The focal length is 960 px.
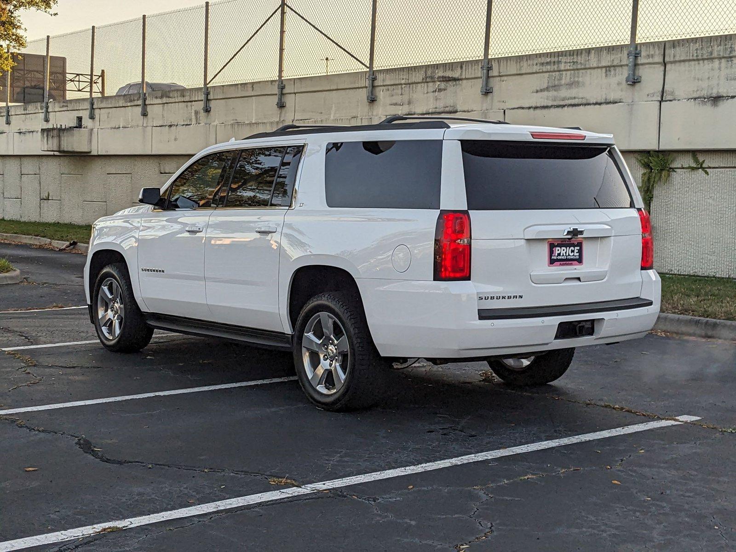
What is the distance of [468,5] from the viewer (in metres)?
16.9

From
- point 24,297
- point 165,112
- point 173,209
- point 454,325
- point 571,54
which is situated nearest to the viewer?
point 454,325

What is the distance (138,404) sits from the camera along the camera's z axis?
22.0 feet

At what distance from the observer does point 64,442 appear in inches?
222

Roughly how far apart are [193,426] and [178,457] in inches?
29.2

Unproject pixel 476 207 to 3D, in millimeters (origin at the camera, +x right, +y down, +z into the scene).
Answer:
(659, -417, 5844)

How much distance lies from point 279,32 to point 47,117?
34.3 feet

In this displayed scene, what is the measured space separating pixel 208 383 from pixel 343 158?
2.13 metres

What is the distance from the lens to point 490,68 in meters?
16.5

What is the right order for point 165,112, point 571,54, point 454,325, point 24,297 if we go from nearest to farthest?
1. point 454,325
2. point 24,297
3. point 571,54
4. point 165,112

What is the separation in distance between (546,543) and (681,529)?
2.18 feet

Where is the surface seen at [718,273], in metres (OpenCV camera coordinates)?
(5.17, -0.04, 14.21)

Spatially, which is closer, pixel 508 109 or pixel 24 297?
pixel 24 297

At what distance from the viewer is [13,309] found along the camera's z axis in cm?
1166

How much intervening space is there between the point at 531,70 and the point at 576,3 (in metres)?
1.25

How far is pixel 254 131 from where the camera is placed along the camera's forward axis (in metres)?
21.3

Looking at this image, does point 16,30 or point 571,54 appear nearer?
point 571,54

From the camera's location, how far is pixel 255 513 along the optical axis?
442 cm

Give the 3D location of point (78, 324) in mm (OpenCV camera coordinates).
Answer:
(-3145, 523, 10492)

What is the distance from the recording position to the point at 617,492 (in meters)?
4.80

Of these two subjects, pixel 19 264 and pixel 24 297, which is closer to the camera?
pixel 24 297

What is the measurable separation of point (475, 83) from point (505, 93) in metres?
0.69

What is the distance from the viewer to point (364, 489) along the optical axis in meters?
4.81
